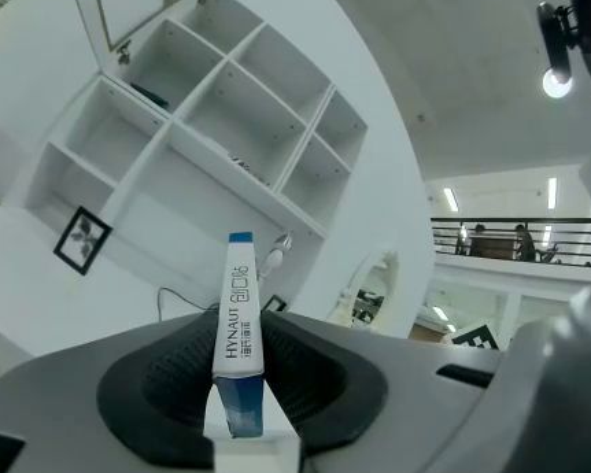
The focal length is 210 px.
Can you measure the surface at column 375, row 143 to the surface at column 418, row 289? (in centimeters) Round it. 143 cm
Can you measure the surface at column 158, row 77 to the surface at column 359, row 232? (in centimeters) Round it. 135 cm
Can you measure the surface at column 61, row 133 to the box near column 239, row 321? (in centimeters) Round it. 71 cm
Can you measure the surface at column 150, row 88 to the surface at column 191, row 328? (in centimeters) Round it. 93 cm
Which object lies further away from the lens, the surface at column 158, row 77 or the surface at column 418, row 289? the surface at column 418, row 289
Please report the distance between the lens and the box near column 239, row 321. (in centimeters) Round it. 10 cm
Of the two, the surface at column 61, row 133 and the surface at column 375, row 143, which is closest to the camera? the surface at column 61, row 133
How much larger is the depth of the surface at column 150, row 88 than that of the surface at column 191, row 328? (in centimeters) Round it. 47 cm
